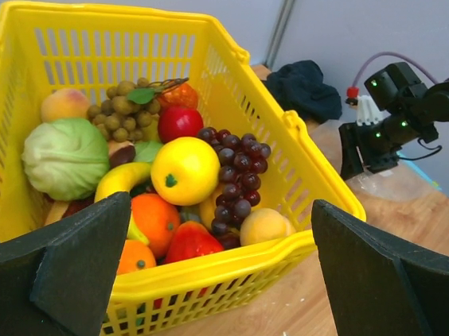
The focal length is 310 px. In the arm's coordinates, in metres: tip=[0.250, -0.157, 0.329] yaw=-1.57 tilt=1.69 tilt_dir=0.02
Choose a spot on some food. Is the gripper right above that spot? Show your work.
Food: at (66, 162)
Spot straight below the gripper: (196, 281)
Gap right in the picture ~ -0.146 m
Gap up in the picture ~ 0.145 m
Picture right, in the arm's axes = (cos(yaw), sin(yaw)) = (cos(-1.57), sin(-1.57)) = (0.001, -1.000)
Picture up, in the arm's axes = (-sin(yaw), cos(yaw)) = (1.000, 0.001)
Move = gap right * picture right + gap up * picture up = -0.146 * (0.001, -1.000) + 0.145 * (1.000, 0.001) = (0.145, 0.146) m
Target = tip + move = (0.250, -0.157) + (0.145, 0.146) = (0.395, -0.011) m
Distance to move = sqrt(0.145**2 + 0.146**2) = 0.206 m
Lined up (within 0.02 m)? 0.206 >= 0.02, so no
